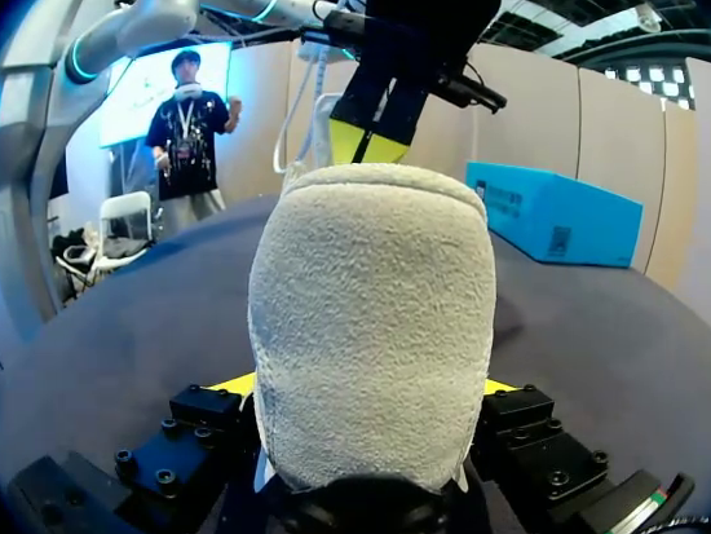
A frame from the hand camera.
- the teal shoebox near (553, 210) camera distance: 32.2 centimeters
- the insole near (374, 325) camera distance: 5.8 centimeters
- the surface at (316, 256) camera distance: 6.1 centimeters
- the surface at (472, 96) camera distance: 13.4 centimeters
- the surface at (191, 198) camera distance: 131.3 centimeters
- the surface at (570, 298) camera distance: 25.0 centimeters
